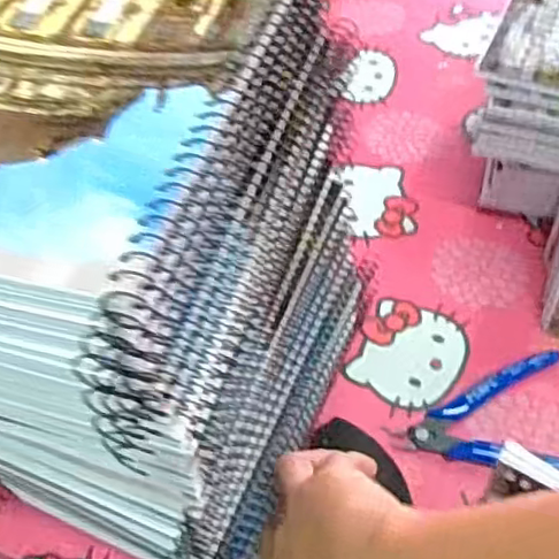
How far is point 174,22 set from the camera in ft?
0.831

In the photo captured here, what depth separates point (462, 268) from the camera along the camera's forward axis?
533 millimetres

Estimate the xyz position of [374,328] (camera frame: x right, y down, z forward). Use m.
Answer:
(0.066, 0.034, 0.504)

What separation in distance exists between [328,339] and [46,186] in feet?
0.823

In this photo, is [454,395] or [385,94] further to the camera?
[385,94]

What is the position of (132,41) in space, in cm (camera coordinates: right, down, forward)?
(-5.1, -8.3, 24.7)

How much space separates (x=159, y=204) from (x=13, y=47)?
3.95 inches

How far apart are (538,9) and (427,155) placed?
0.139m

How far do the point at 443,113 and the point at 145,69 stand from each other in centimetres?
45.0

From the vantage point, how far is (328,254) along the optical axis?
1.316 feet

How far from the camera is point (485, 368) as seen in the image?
48.0cm

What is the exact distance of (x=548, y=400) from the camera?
1.521 feet

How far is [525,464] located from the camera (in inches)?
11.27

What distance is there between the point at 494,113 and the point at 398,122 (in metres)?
0.157

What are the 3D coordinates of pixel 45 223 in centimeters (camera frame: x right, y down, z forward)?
(-6.6, -1.6, 20.0)

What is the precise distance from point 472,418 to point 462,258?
0.436 feet

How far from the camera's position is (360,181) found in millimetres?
591

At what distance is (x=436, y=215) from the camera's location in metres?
0.565

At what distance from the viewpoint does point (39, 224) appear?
7.88 inches
